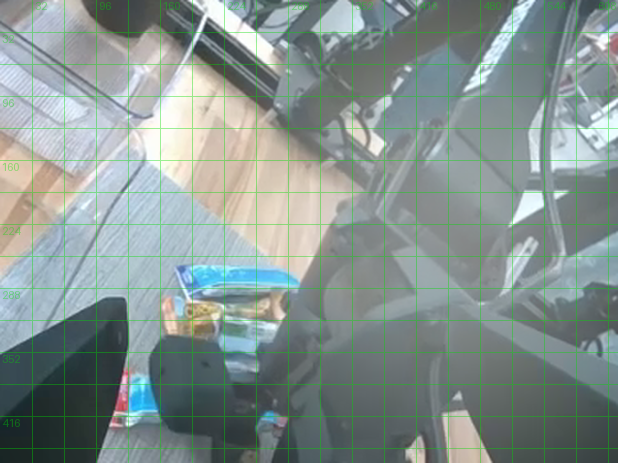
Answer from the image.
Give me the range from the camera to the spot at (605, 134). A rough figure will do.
Roughly 510 centimeters.

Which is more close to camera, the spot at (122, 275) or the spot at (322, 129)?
The spot at (122, 275).

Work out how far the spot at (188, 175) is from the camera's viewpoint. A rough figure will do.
Roughly 55 centimeters.

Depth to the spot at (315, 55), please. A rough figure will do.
Roughly 85 centimeters.

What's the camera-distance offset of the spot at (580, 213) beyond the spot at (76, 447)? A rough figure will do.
Roughly 72 centimeters.

